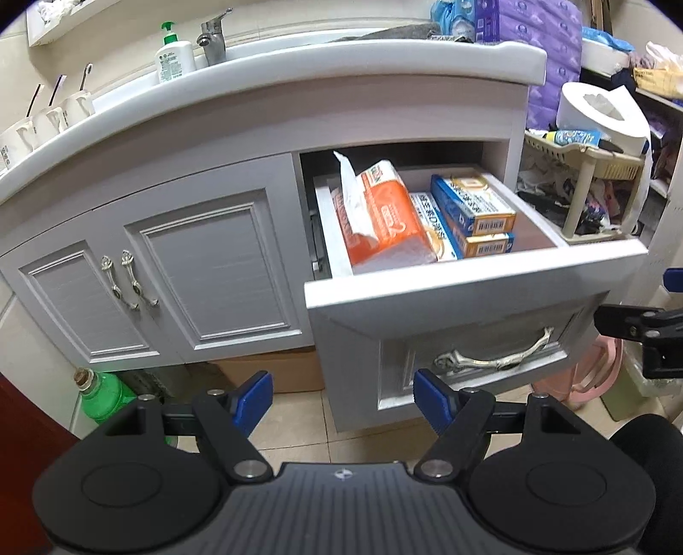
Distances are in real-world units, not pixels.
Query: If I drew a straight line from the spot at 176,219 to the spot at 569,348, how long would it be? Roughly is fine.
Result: 50 cm.
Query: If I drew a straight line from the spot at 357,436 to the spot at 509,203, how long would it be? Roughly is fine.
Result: 64 cm.
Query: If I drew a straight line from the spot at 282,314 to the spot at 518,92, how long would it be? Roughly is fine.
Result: 50 cm.
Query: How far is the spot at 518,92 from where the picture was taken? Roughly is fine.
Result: 30 cm.
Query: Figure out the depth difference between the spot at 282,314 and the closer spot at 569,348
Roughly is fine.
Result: 29 cm.
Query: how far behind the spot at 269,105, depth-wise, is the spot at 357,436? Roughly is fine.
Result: 45 cm.
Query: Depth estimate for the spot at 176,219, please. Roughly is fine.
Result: 38 cm.
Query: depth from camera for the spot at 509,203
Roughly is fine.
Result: 35 cm.
